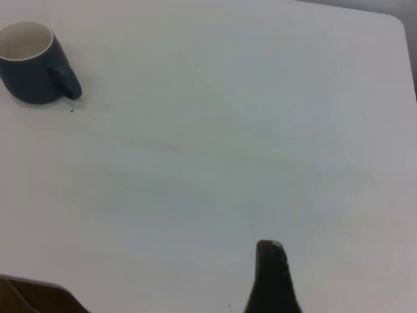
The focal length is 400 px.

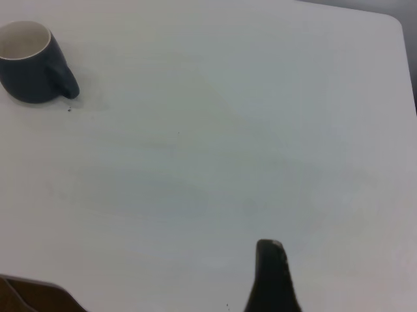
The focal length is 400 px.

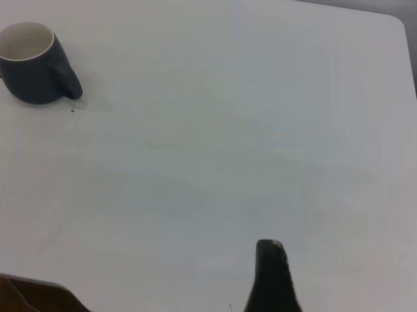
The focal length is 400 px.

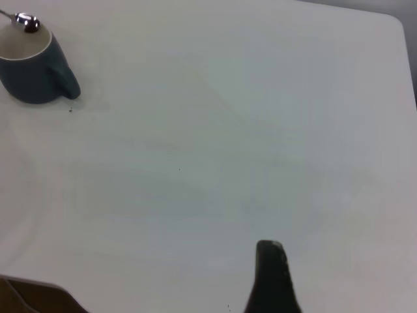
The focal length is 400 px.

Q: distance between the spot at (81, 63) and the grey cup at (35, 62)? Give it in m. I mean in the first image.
0.119 metres.
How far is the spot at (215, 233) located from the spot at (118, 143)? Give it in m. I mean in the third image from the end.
0.187 metres.
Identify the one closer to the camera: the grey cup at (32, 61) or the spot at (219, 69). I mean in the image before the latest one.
The grey cup at (32, 61).
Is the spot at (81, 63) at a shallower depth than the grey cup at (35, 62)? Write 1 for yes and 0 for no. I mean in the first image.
0
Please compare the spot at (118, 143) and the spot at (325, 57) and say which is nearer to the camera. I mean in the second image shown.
The spot at (118, 143).
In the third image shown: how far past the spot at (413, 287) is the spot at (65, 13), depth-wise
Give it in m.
0.220 metres.
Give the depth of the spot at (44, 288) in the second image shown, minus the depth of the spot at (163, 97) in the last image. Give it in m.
-0.155 metres.
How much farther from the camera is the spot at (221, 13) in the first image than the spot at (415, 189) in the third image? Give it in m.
0.169 metres.
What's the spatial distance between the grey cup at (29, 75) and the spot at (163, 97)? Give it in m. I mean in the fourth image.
0.186 metres.
